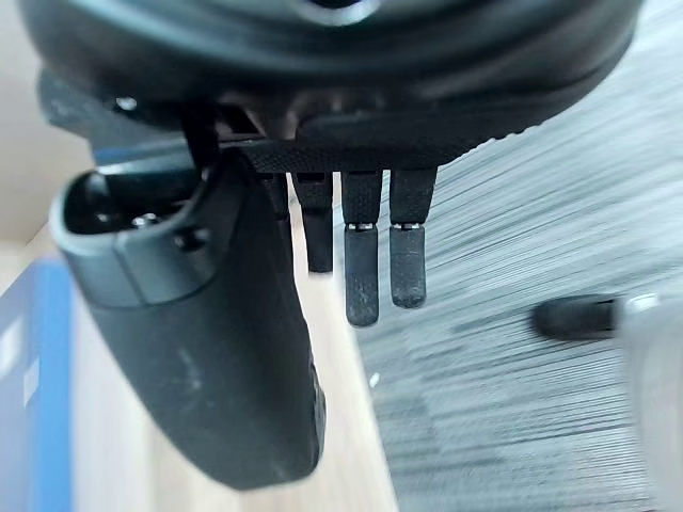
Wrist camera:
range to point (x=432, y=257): 62.3 cm
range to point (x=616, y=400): 45.7 cm
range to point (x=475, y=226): 58.9 cm
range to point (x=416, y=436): 59.5 cm
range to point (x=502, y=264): 55.8 cm
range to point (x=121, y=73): 4.2 cm
